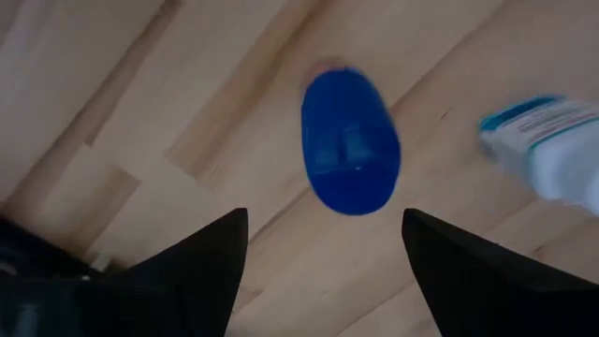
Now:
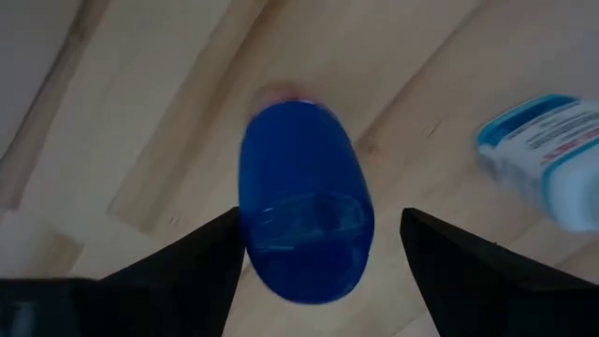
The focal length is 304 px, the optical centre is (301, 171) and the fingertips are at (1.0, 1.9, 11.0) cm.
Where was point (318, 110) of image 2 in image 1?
[361, 78]
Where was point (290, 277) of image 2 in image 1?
[339, 193]
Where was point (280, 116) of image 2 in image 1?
[333, 80]
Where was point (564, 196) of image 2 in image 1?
[542, 167]
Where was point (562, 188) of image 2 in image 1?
[541, 161]
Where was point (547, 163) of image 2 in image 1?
[532, 141]
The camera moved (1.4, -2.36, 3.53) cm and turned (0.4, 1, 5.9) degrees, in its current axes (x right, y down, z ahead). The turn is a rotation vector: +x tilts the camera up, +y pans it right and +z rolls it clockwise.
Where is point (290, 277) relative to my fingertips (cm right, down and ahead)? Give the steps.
In image 1: (339, 193)
Lens distortion: small
With the camera's turn undone = (339, 193) rotated by (-0.4, -1, -5.9) degrees = (336, 191)
Shift in y = 191 - 277 = -86 px
Pixels from centre = 191 - 171 = 20 px
Depth = (focal length * move down - pixels from centre * move ahead) / shift = (304 * (-2.36) - 20 * 3.53) / (-86) = (-717.44 - 70.6) / (-86) = -788.04 / (-86) = 9.2 cm
Right of the camera = (x - centre x) * depth / focal length = (290 - 301) * 9.2 / 304 = -0.3 cm
Down from the camera = (y - centre y) * depth / focal length = (277 - 171) * 9.2 / 304 = 3.2 cm
From the fingertips = (right, down, depth) - fingertips = (-0.3, 3.2, 9.2) - (1.0, 1.9, 11.0) = (-1.3, 1.3, -1.8) cm
Between the fingers? yes
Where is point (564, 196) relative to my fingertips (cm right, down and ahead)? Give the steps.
In image 1: (542, 167)
Lens distortion: small
With the camera's turn undone = (542, 167) rotated by (-0.4, -1, -5.9) degrees = (532, 145)
Shift in y = 145 - 196 = -51 px
Pixels from centre = 145 - 171 = -26 px
Depth = (focal length * move down - pixels from centre * move ahead) / shift = (304 * (-2.36) - (-26) * 3.53) / (-51) = (-717.44 - (-91.78)) / (-51) = -625.66 / (-51) = 12.3 cm
Right of the camera: about 10.8 cm
Down from the camera: about 1.0 cm
From the fingertips = (right, down, depth) - fingertips = (10.8, 1.0, 12.3) - (1.0, 1.9, 11.0) = (9.8, -0.9, 1.3) cm
Between the fingers? no
